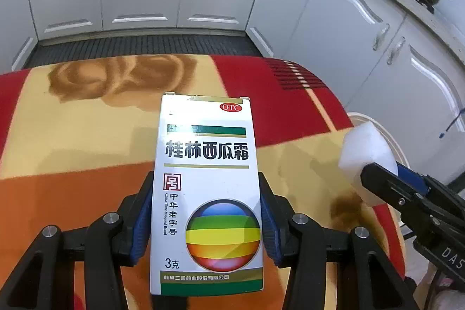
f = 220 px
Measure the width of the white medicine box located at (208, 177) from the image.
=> Best guess: 5.0 cm.
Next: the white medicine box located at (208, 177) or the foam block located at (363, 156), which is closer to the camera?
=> The white medicine box is closest.
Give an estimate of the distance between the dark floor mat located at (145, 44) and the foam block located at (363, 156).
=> Just about 125.2 cm.
